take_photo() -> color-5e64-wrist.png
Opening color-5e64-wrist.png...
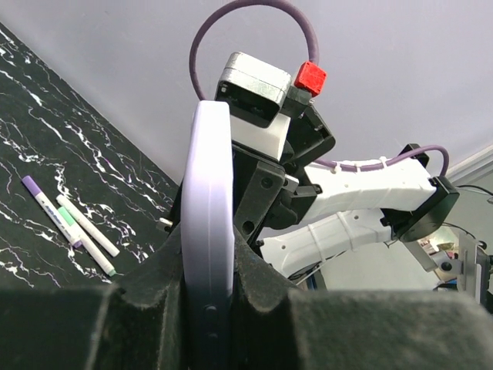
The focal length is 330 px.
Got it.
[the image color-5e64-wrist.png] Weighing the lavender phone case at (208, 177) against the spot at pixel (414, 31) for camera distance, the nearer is the lavender phone case at (208, 177).
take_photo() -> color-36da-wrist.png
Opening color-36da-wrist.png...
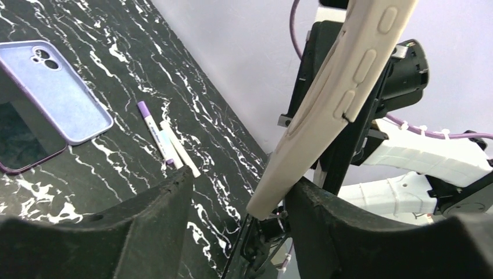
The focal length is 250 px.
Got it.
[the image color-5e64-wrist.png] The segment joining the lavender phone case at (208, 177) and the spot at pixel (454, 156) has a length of 81.7 centimeters.
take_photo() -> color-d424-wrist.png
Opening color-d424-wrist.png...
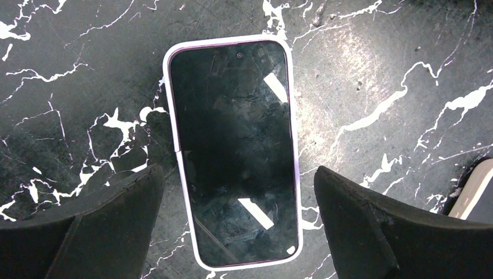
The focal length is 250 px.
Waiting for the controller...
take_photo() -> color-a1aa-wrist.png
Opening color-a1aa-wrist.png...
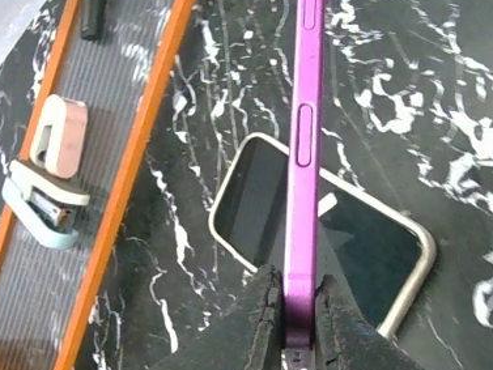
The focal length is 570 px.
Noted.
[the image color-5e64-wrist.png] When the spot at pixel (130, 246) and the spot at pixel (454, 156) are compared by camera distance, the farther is the spot at pixel (454, 156).
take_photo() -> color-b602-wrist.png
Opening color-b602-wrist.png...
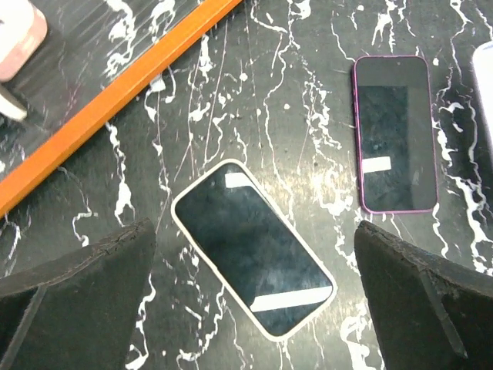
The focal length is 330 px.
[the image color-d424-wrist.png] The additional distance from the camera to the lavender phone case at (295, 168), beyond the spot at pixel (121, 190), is 5.8 centimeters.
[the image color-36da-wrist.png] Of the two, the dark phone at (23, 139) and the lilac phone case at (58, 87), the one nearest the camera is the dark phone.
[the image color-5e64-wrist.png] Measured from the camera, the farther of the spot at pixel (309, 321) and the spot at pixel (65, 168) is the spot at pixel (65, 168).
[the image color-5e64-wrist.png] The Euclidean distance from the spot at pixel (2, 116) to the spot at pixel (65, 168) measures 11.7 centimeters.
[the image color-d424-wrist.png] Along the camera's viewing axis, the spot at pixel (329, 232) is 12.4 centimeters out.
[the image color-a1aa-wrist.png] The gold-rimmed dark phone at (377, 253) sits 28.9 centimeters from the camera.
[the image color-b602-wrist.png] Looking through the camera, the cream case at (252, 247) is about 28.2 centimeters away.
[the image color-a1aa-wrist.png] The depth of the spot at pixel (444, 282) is 27.1 centimeters.
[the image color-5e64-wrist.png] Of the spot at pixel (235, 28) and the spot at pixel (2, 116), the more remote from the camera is the spot at pixel (235, 28).
